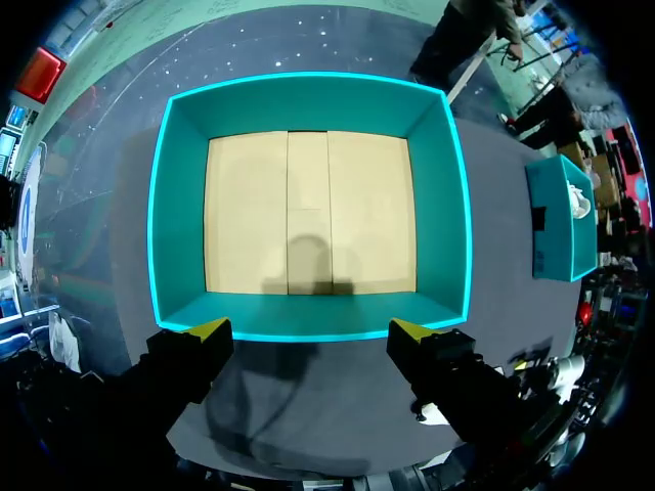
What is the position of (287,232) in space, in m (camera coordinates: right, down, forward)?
(-0.051, -0.019, 0.330)

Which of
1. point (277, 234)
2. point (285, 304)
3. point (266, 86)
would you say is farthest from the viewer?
point (277, 234)

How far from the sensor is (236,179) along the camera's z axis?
32.5cm

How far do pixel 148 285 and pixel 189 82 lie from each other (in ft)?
1.491

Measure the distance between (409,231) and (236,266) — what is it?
0.288 m

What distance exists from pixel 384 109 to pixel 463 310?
0.289 metres

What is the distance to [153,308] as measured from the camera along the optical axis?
32.8cm

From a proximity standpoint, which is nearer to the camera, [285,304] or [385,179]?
[285,304]

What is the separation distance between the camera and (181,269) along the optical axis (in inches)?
10.06

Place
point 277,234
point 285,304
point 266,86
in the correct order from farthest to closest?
point 277,234 → point 285,304 → point 266,86

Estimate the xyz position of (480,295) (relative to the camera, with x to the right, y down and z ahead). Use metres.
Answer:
(0.334, 0.105, 0.353)

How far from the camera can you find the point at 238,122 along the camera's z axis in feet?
0.928

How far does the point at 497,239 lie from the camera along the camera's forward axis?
0.352 m

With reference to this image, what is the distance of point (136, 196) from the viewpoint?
322 millimetres

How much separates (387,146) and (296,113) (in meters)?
0.164

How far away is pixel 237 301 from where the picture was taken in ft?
0.960

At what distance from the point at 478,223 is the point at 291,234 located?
36.3cm

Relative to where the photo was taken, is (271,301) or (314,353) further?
(314,353)

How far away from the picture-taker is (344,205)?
1.094ft

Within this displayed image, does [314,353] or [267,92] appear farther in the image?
[314,353]

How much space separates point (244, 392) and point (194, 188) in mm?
386

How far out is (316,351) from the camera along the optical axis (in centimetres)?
34.1

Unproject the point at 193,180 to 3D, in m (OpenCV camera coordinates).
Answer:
(-0.197, -0.100, 0.287)
